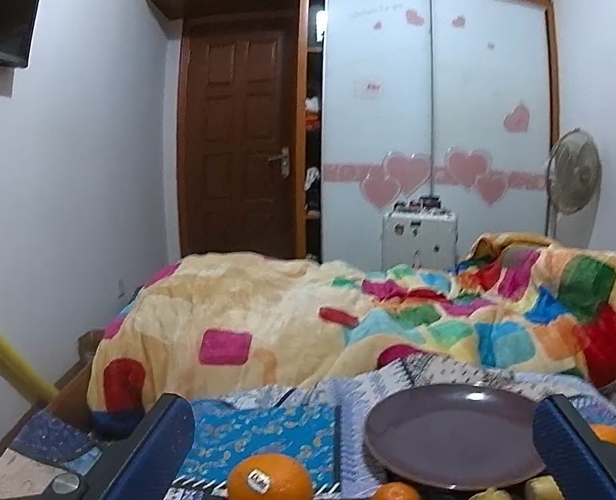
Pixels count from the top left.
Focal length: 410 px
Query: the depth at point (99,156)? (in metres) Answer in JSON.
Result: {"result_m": 1.85}
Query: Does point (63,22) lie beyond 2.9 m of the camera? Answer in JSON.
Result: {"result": false}
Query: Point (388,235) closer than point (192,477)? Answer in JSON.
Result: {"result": false}
